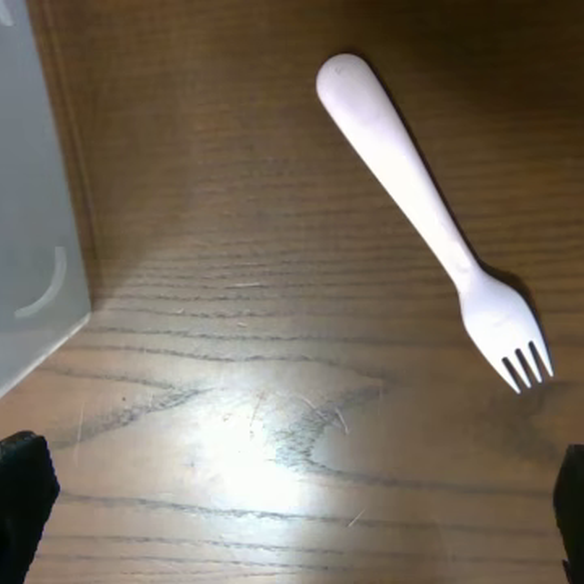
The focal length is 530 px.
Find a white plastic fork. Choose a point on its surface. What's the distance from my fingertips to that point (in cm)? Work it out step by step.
Where the fingertips would meet: pixel (295, 483), depth: about 9.5 cm
White plastic fork: pixel (502, 325), depth: about 21.6 cm
Ahead = object depth - fingertip depth = 21.6 - 9.5 = 12.1 cm
Right of the fingertips: about 8.4 cm
Down from the fingertips: about -2.0 cm
Distance = sqrt(ahead^2 + right^2 + down^2) = sqrt(12.1^2 + 8.4^2 + (-2.0)^2) = 14.9 cm
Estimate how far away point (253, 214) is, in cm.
22.0
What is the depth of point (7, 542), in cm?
8.4
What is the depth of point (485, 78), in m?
0.202
